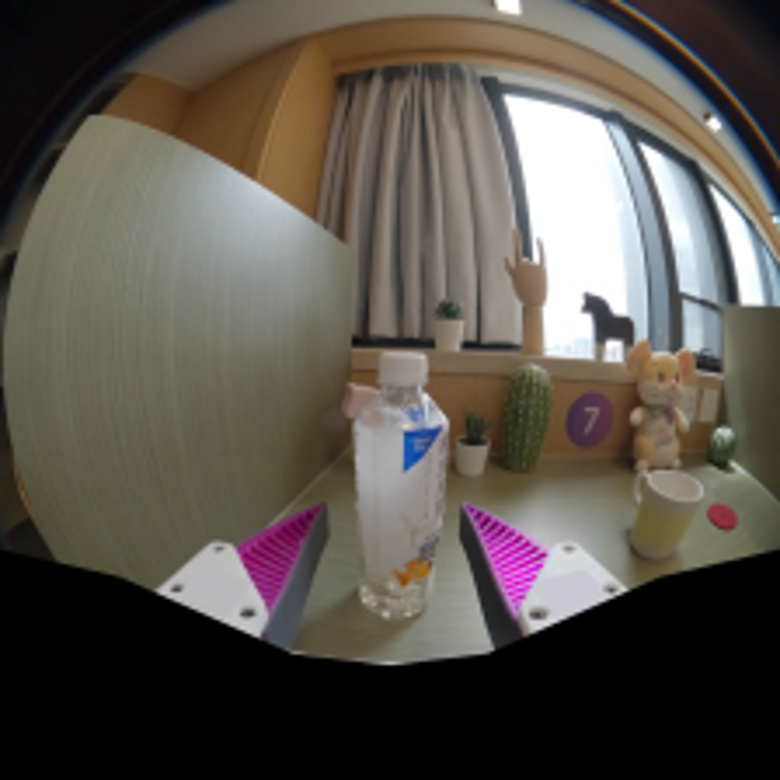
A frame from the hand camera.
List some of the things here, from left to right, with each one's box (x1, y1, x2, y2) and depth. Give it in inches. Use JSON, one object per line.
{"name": "gray curtain", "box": [317, 66, 519, 345], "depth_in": 30.3}
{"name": "clear plastic bottle", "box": [352, 352, 449, 620], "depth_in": 6.9}
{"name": "potted succulent plant", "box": [435, 299, 463, 352], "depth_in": 22.4}
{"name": "green cactus", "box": [435, 299, 463, 320], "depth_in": 22.4}
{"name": "potted succulent plant", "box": [456, 411, 491, 477], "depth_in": 18.9}
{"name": "green cactus", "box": [505, 362, 554, 474], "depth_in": 18.3}
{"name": "wooden hand model", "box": [505, 230, 547, 355], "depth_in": 23.4}
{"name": "black horse figurine", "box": [582, 292, 634, 359], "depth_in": 21.4}

